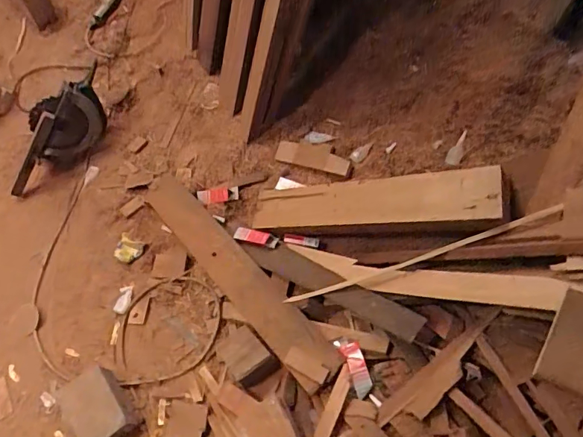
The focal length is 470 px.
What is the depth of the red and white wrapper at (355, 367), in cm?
104.4
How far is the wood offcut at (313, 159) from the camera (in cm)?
137.9
